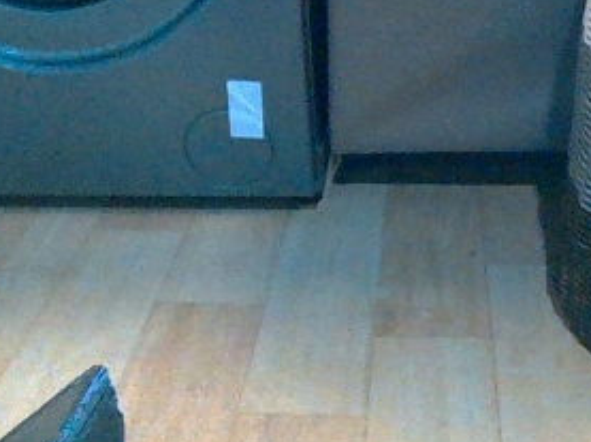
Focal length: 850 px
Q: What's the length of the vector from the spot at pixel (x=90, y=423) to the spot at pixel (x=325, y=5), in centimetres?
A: approx 96.2cm
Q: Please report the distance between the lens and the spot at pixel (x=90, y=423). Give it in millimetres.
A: Maybe 95mm.
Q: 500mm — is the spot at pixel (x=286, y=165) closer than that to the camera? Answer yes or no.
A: No
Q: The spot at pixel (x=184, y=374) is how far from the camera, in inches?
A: The spot at pixel (x=184, y=374) sits about 35.3in away.
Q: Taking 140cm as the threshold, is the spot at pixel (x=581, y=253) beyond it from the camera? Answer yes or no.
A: No
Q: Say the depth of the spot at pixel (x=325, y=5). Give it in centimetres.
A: Estimated at 101.4cm.
